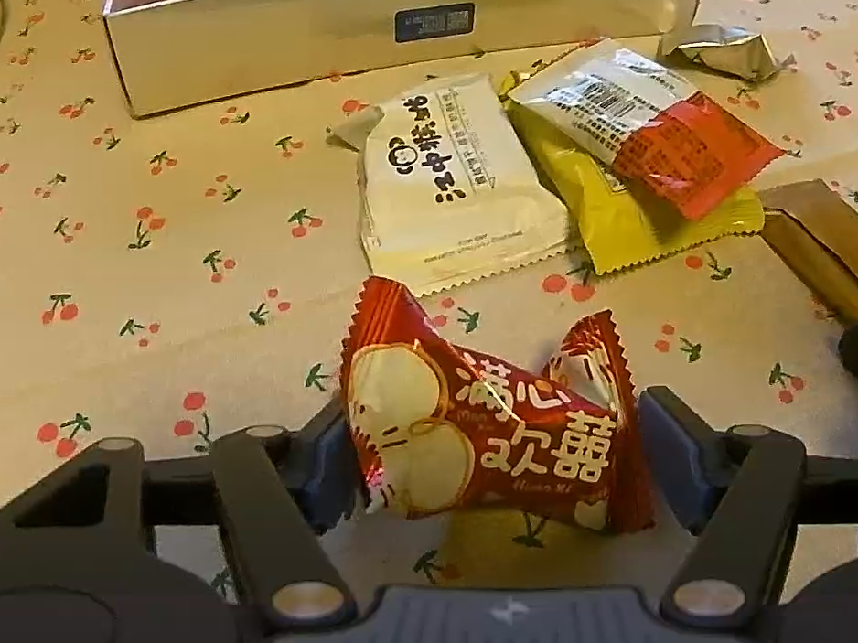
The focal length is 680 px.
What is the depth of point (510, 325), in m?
0.165
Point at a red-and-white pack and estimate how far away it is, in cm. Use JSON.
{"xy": [650, 125], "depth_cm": 17.1}
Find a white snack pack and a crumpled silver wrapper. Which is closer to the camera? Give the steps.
White snack pack: at (454, 185), depth ≈ 18.0 cm
Crumpled silver wrapper: at (728, 52), depth ≈ 23.7 cm
Depths: 18.0 < 23.7
Closer: white snack pack
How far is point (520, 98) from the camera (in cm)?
18.5
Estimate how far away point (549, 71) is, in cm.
18.8
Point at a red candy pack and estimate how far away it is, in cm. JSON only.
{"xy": [486, 436], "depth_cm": 11.7}
